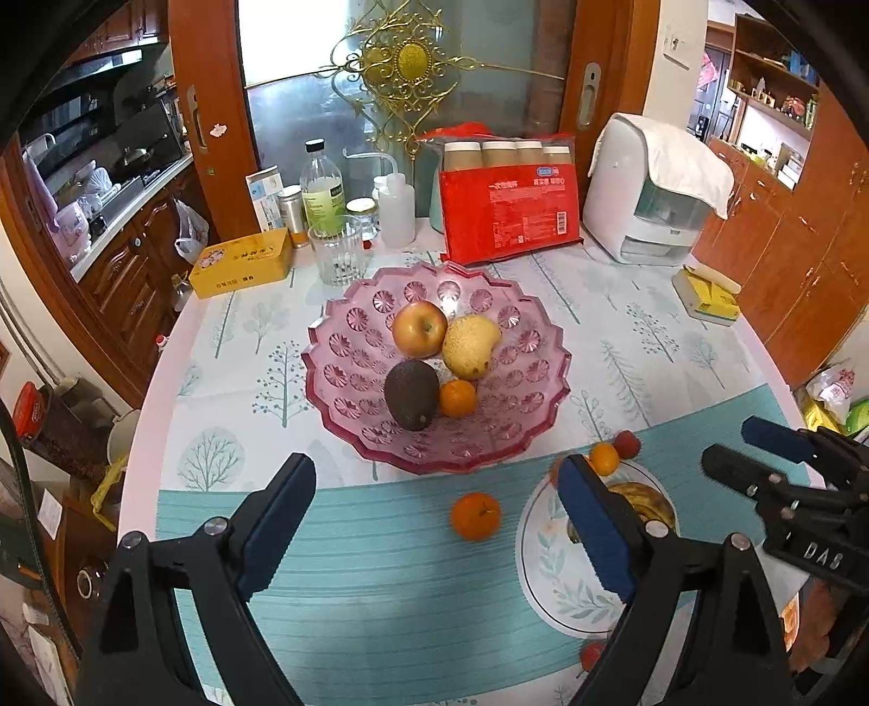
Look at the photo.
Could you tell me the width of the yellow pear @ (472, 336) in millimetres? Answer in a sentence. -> From the image, the width of the yellow pear @ (472, 336) is estimated at 53 mm.
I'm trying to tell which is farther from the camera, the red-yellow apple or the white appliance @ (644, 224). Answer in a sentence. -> Seen from the camera, of the red-yellow apple and the white appliance @ (644, 224) the further one is the white appliance.
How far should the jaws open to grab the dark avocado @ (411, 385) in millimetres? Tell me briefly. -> The dark avocado @ (411, 385) is roughly 52 mm across.
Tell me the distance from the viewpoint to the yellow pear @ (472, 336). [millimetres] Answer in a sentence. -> The range from the camera to the yellow pear @ (472, 336) is 347 mm.
